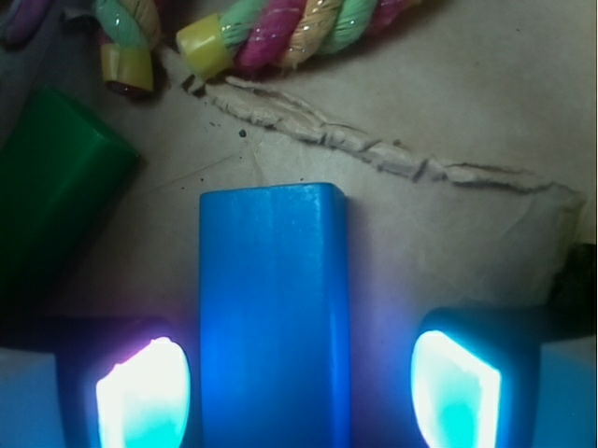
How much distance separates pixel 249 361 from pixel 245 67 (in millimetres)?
79

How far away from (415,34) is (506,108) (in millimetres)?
35

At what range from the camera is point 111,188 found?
9.8 centimetres

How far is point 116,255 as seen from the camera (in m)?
0.10

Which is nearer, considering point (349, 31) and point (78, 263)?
point (349, 31)

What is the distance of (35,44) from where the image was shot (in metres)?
0.10

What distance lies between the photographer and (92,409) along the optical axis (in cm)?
4.7

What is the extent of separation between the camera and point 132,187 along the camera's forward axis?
3.89 inches

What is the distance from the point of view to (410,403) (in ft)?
0.27

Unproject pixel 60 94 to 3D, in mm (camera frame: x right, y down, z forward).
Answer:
(-68, -40, 87)

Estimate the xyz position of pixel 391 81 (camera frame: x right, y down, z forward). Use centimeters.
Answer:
(3.2, -4.4, 8.9)

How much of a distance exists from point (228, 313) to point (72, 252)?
0.07 meters

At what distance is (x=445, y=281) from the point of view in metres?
0.08

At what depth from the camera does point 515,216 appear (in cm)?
8.1

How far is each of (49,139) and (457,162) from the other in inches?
4.59

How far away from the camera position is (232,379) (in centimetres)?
7.1

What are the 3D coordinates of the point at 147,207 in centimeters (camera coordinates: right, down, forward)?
(-4.4, -0.7, 9.8)

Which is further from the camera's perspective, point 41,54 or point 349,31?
point 41,54

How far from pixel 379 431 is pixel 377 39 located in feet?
0.38
